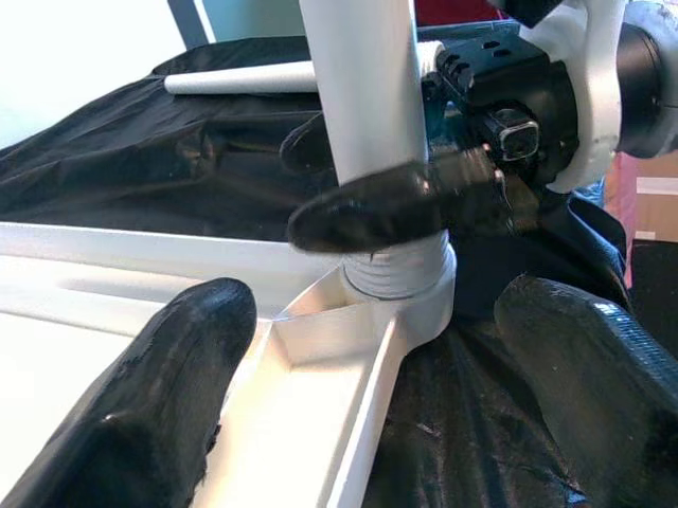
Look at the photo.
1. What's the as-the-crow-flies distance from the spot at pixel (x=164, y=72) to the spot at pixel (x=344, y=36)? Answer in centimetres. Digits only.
72.6
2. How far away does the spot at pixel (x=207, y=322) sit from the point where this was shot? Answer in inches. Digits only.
3.0
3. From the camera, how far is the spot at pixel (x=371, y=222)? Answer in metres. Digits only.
0.147
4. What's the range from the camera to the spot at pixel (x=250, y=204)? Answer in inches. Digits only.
14.1
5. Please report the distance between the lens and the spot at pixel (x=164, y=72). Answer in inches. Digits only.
29.8
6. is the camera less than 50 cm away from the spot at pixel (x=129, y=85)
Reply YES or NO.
NO.
